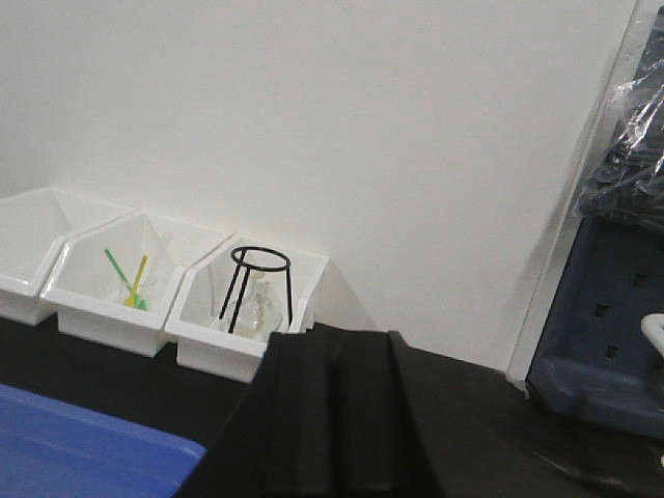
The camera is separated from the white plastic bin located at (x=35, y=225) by 81 cm.
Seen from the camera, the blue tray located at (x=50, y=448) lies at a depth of 47 cm.
